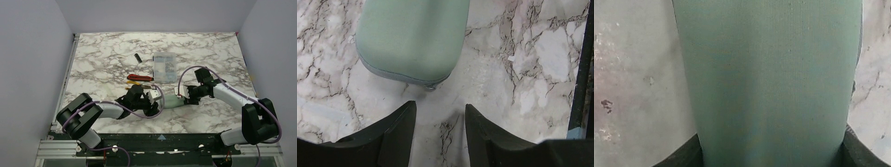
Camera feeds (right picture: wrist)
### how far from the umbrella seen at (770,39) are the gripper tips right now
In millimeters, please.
52 mm.

